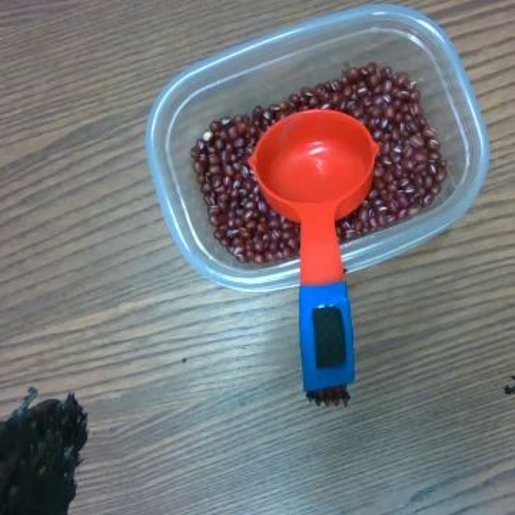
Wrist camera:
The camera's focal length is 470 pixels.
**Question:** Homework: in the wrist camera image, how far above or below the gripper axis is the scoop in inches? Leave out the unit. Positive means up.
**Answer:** +0.4

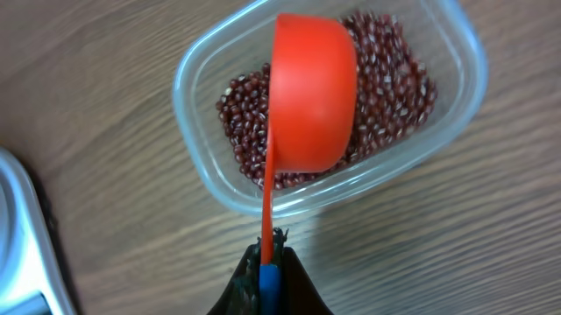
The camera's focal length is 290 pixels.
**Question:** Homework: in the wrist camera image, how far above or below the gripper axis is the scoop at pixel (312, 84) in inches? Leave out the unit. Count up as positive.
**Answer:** +2.1

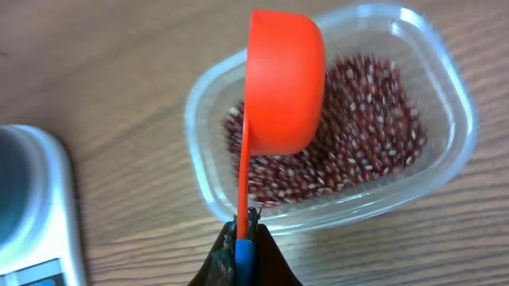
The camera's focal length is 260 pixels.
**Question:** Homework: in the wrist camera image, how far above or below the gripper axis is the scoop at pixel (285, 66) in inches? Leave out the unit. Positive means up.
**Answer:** +2.3

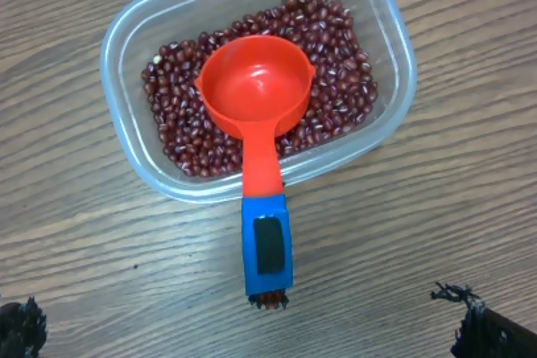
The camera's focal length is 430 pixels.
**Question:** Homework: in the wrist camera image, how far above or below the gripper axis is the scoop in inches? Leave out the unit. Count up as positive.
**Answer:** +0.4

